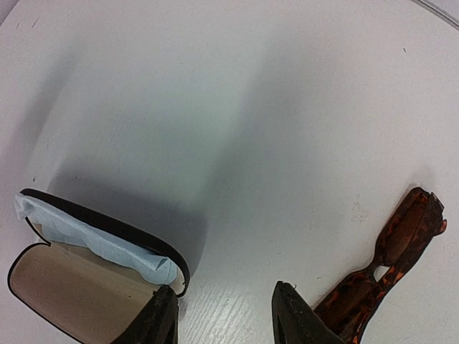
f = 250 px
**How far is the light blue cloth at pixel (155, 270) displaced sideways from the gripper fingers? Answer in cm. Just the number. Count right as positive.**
-3.9

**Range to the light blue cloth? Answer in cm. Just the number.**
12.5

